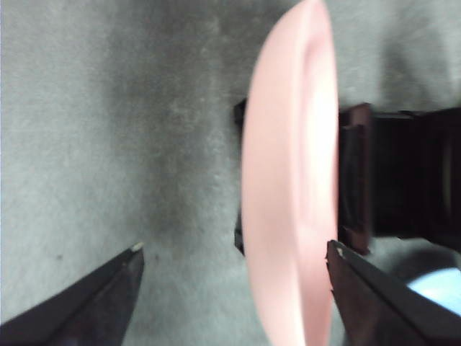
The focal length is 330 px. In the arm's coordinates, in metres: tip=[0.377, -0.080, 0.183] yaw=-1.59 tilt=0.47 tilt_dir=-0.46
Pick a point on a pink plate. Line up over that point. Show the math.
Pink plate: pixel (292, 188)
Going straight down, the gripper lands at: (199, 220)
Gap right in the picture ≈ 0.020 m
Gap up in the picture ≈ 0.024 m
Picture right, in the arm's axes = (cos(yaw), sin(yaw)) = (cos(-1.59), sin(-1.59)) = (-0.019, -1.000)
Picture up, in the arm's axes = (-sin(yaw), cos(yaw)) = (1.000, -0.019)
Move = gap right * picture right + gap up * picture up = 0.020 * (-0.019, -1.000) + 0.024 * (1.000, -0.019) = (0.024, -0.020) m
New position = tip + move = (0.377, -0.080) + (0.024, -0.020) = (0.401, -0.100) m
Length of the move = sqrt(0.024^2 + (-0.020)^2) = 0.031 m
Lined up to begin with (within 0.02 m)? 0.031 >= 0.02, so no
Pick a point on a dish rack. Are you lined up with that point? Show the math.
Dish rack: pixel (403, 181)
Going straight down, the gripper lands at: (199, 220)
Gap right in the picture ≈ 0.184 m
Gap up in the picture ≈ 0.032 m
Picture right, in the arm's axes = (cos(yaw), sin(yaw)) = (cos(-1.59), sin(-1.59)) = (-0.019, -1.000)
Picture up, in the arm's axes = (-sin(yaw), cos(yaw)) = (1.000, -0.019)
Move = gap right * picture right + gap up * picture up = 0.184 * (-0.019, -1.000) + 0.032 * (1.000, -0.019) = (0.029, -0.185) m
New position = tip + move = (0.377, -0.080) + (0.029, -0.185) = (0.406, -0.265) m
Length of the move = sqrt(0.029^2 + (-0.185)^2) = 0.187 m
Lined up (within 0.02 m)? 0.187 >= 0.02, so no
